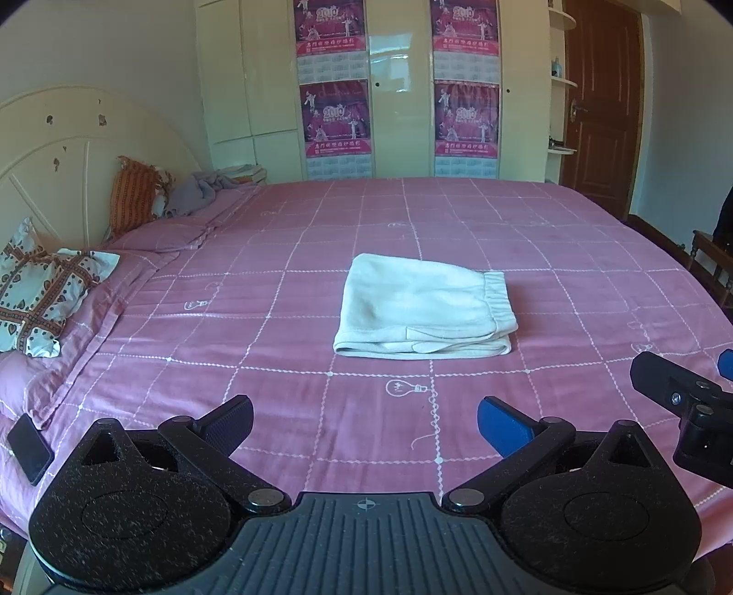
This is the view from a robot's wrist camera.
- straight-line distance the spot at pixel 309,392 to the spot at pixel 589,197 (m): 2.89
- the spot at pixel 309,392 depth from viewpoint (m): 0.47
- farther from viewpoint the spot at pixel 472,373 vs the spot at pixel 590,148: spot at pixel 590,148
